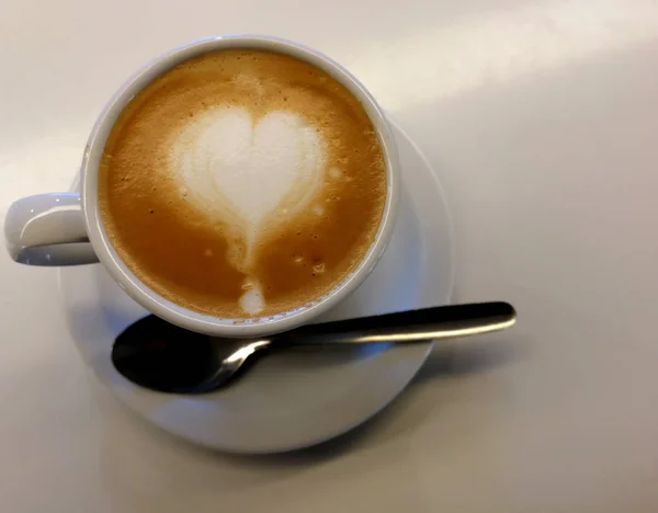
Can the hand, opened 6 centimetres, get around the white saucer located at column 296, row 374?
No.
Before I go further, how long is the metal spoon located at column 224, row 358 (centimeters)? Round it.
13
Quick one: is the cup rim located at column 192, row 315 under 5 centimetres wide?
No.
